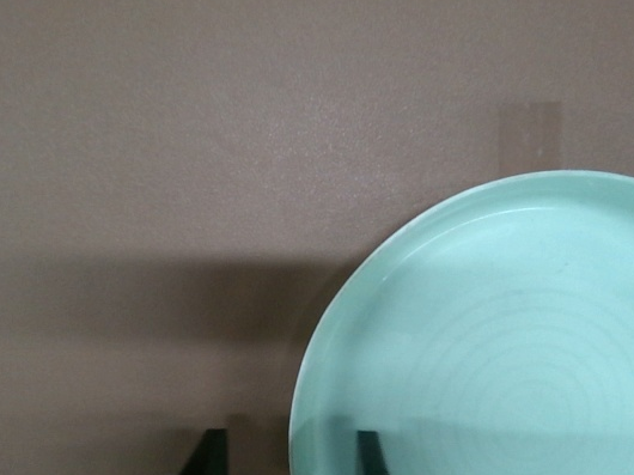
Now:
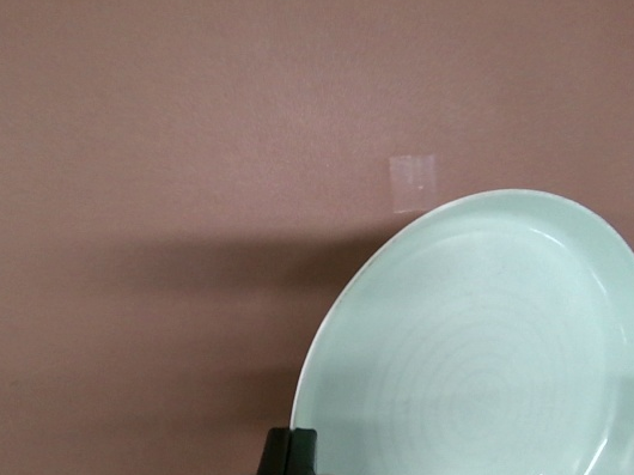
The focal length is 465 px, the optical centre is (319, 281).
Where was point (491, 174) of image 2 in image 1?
out of view
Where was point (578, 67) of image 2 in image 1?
out of view
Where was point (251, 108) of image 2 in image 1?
[300, 12]
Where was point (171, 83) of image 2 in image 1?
out of view
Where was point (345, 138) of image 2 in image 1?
[436, 69]
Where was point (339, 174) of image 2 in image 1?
[423, 122]
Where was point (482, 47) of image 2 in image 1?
out of view
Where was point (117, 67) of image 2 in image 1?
out of view
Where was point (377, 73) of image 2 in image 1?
out of view
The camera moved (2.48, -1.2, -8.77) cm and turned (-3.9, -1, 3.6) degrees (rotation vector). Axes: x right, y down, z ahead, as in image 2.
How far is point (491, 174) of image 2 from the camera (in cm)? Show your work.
In image 1: out of view, so can't triangulate
Depth ≈ 24.7 cm
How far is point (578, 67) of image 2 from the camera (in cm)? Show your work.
In image 1: out of view, so can't triangulate
Depth ≈ 23.9 cm
